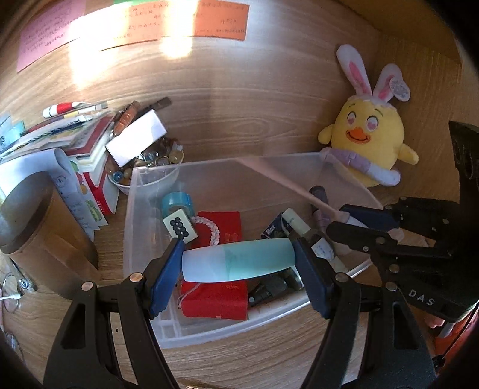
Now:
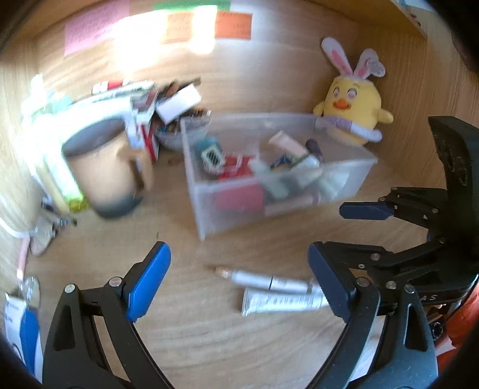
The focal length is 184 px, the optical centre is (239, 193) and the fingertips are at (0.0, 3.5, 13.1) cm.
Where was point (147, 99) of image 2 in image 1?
[89, 138]
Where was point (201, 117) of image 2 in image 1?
[170, 152]
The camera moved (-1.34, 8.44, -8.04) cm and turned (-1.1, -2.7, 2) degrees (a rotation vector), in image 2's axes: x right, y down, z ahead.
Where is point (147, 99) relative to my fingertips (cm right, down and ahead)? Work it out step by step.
Match in image 1: (89, 138)
Lens distortion: too large to triangulate
Depth ≈ 22.8 cm
Right of the camera ≈ -14.0 cm
Down from the camera ≈ -14.2 cm
Offset = (right, down, depth) - fingertips = (-14.0, -14.2, 22.8) - (0.0, 3.5, 13.1) = (-14.0, -17.7, 9.7) cm
Would the fingertips close on that exact spot? no
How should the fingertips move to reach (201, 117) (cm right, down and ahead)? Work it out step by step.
Match in image 1: (170, 152)
Lens distortion: too large to triangulate
Depth ≈ 30.6 cm
Right of the camera ≈ -6.8 cm
Down from the camera ≈ -13.7 cm
Offset = (right, down, depth) - fingertips = (-6.8, -13.7, 30.6) - (0.0, 3.5, 13.1) = (-6.8, -17.2, 17.5) cm
Would the fingertips close on that exact spot? no
